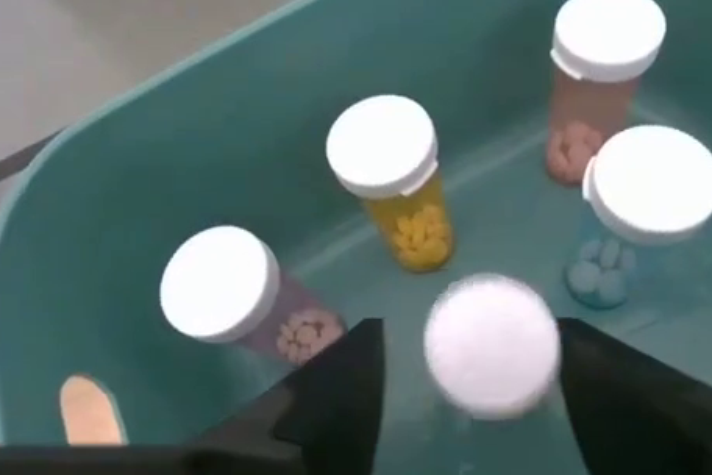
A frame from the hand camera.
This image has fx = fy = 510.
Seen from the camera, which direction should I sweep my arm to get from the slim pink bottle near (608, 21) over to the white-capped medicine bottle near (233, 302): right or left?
Left
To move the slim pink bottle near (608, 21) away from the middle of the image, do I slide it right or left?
Right
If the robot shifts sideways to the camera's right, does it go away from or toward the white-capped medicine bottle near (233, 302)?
Away from
